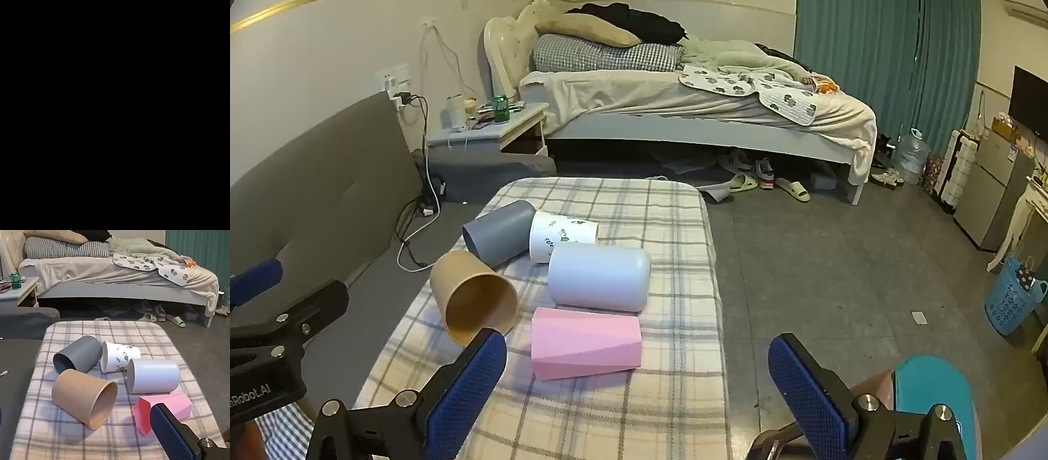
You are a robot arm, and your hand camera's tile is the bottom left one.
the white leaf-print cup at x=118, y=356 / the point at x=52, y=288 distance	132.4 cm
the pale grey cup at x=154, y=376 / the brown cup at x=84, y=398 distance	14.7 cm
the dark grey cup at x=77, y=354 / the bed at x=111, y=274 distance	129.7 cm
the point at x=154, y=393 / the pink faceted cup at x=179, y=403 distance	7.9 cm
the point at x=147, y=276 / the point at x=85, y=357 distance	136.3 cm
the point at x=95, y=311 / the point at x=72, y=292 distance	39.7 cm
